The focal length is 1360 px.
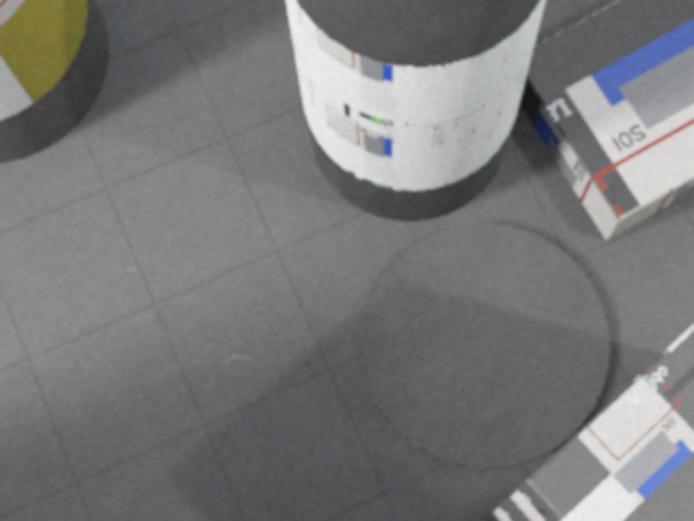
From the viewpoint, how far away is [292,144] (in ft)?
1.688

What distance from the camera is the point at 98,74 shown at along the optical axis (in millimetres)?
513

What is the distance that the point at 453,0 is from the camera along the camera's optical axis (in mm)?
323

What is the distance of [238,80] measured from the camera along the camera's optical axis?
521mm

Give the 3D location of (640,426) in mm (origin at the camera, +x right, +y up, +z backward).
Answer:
(66, -37, -303)

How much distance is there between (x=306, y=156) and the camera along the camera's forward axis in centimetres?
51.3

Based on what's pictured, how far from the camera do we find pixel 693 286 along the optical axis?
0.496 metres

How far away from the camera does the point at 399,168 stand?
1.457ft

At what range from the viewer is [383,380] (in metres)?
0.487

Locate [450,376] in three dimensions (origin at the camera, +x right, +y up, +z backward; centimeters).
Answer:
(3.7, -4.1, -48.7)

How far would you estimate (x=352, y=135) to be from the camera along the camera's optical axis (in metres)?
0.428
